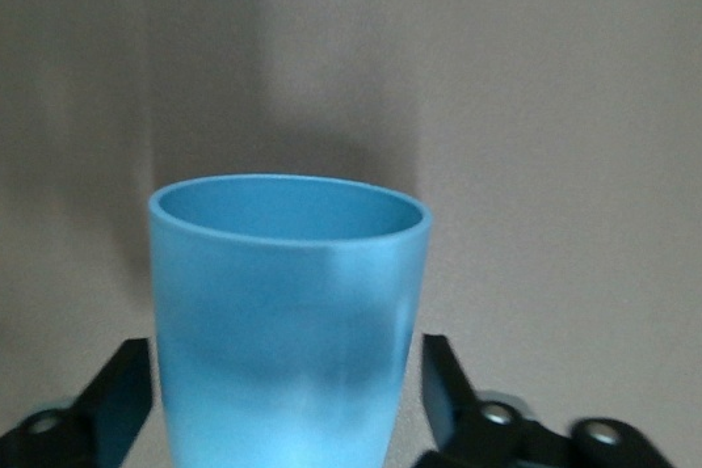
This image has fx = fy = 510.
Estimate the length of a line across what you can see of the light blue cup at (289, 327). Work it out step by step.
Real span ≈ 6.8 cm
Opposite edges: (156, 327), (412, 327)
Apparent span = 412 - 156 = 256 px
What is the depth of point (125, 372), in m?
0.131
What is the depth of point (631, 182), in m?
0.188
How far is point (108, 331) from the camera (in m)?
0.177
